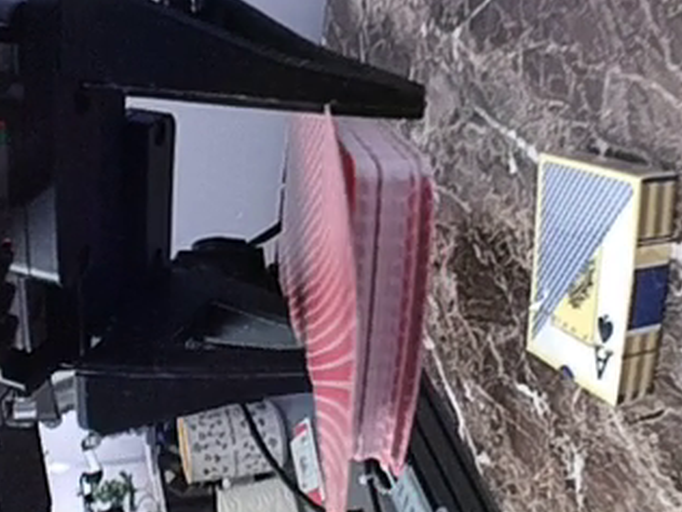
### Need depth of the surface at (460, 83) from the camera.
15.8 inches.

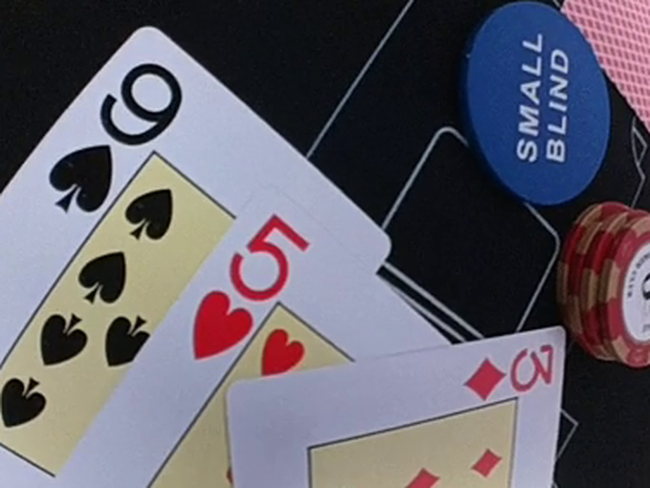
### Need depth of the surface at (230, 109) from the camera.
4.0 inches.

